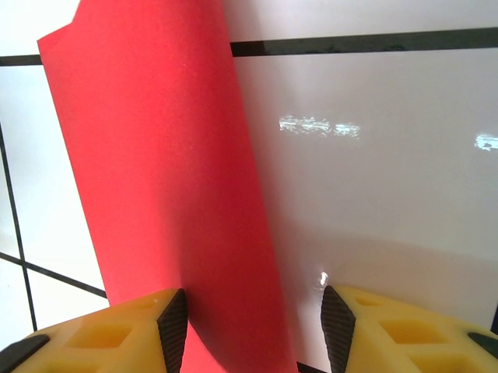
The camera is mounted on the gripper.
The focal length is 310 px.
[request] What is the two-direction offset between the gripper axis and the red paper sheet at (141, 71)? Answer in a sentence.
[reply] The sideways and vertical offset from the gripper's axis to the red paper sheet at (141, 71) is 3.7 centimeters left and 6.2 centimeters up.
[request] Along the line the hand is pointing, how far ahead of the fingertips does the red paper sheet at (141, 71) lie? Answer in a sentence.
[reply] The along-axis distance from the fingertips to the red paper sheet at (141, 71) works out to 3.7 centimeters.
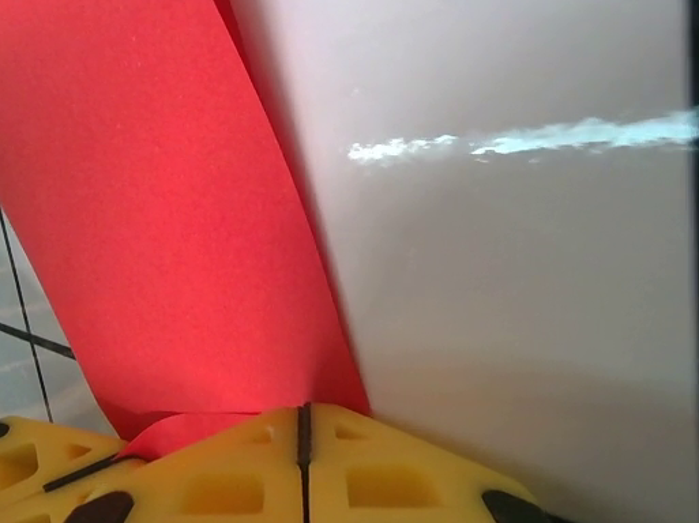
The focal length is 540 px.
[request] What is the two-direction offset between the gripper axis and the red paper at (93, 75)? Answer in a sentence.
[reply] The sideways and vertical offset from the gripper's axis to the red paper at (93, 75) is 4.1 centimeters left and 5.4 centimeters up.
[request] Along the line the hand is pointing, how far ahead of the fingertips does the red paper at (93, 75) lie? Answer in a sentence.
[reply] The along-axis distance from the fingertips to the red paper at (93, 75) works out to 3.8 centimeters.
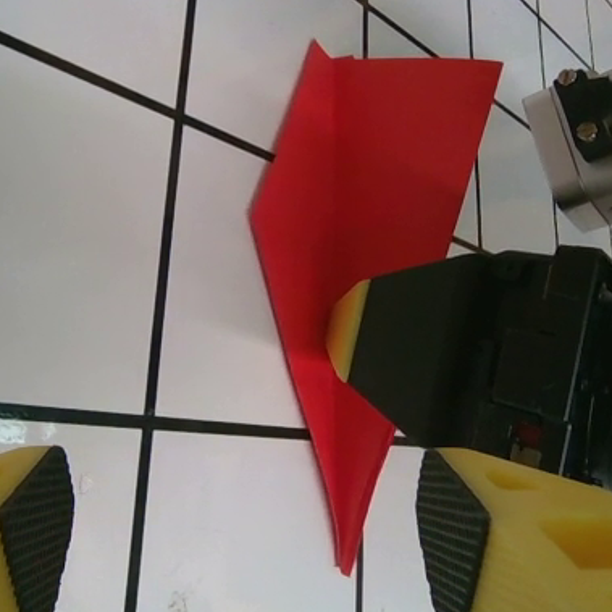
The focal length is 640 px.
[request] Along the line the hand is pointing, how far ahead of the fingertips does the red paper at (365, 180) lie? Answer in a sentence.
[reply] The along-axis distance from the fingertips to the red paper at (365, 180) works out to 16.9 centimeters.
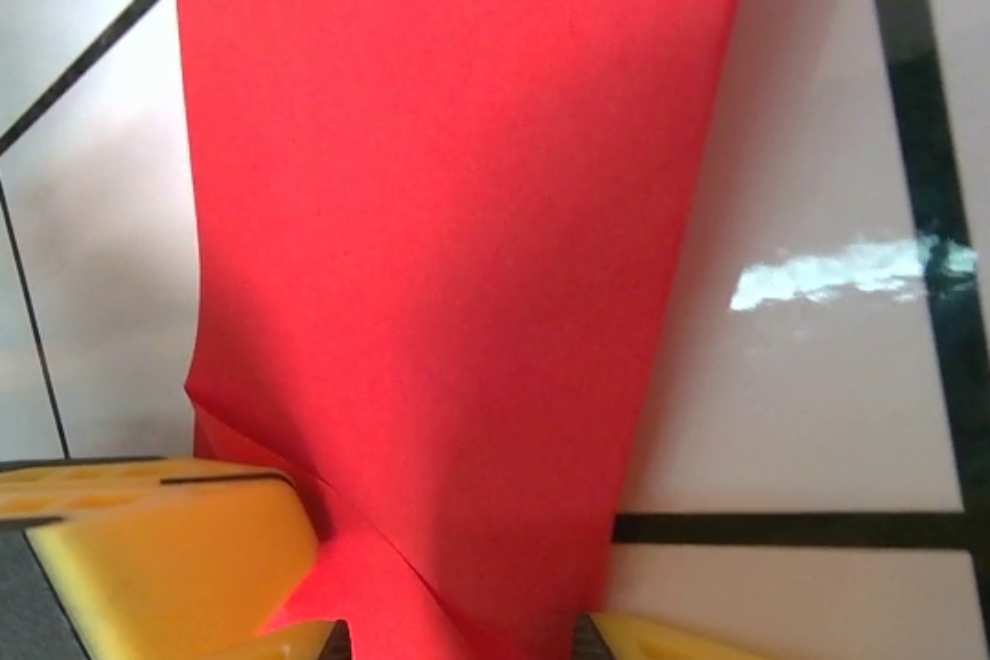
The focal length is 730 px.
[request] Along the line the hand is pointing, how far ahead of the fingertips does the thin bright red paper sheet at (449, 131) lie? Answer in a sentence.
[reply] The along-axis distance from the fingertips to the thin bright red paper sheet at (449, 131) works out to 2.9 centimeters.
